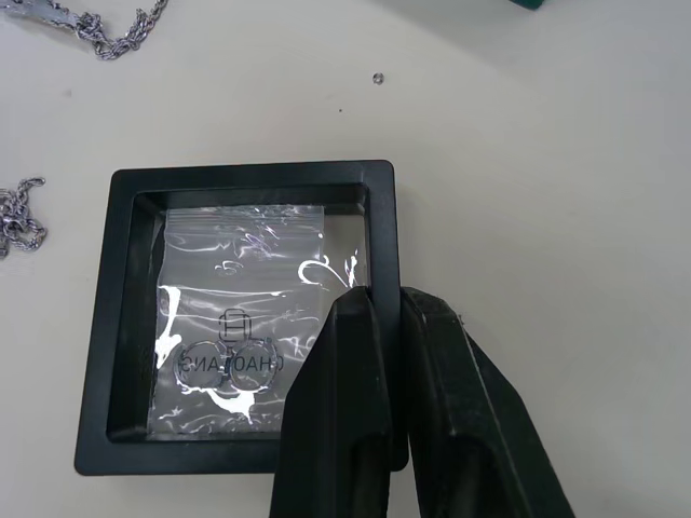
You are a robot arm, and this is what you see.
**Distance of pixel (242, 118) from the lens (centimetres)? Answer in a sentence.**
The distance from the camera to pixel (242, 118) is 13.0 centimetres.

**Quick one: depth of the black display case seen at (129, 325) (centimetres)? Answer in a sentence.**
By my estimate, the black display case seen at (129, 325) is 9.2 centimetres from the camera.

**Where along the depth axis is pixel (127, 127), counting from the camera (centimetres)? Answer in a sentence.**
Seen from the camera, pixel (127, 127) lies at a depth of 13.4 centimetres.

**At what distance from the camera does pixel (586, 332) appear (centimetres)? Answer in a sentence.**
Looking through the camera, pixel (586, 332) is about 10.1 centimetres away.

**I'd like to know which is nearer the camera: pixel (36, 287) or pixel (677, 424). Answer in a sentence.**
Weighing pixel (36, 287) against pixel (677, 424) for camera distance, the nearer is pixel (677, 424).

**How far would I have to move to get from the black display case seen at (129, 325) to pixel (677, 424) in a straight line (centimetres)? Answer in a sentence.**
Pixel (677, 424) lies at a distance from the black display case seen at (129, 325) of about 12.4 centimetres.

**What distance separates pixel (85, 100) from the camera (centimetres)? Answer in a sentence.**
The photo places pixel (85, 100) at a depth of 13.9 centimetres.

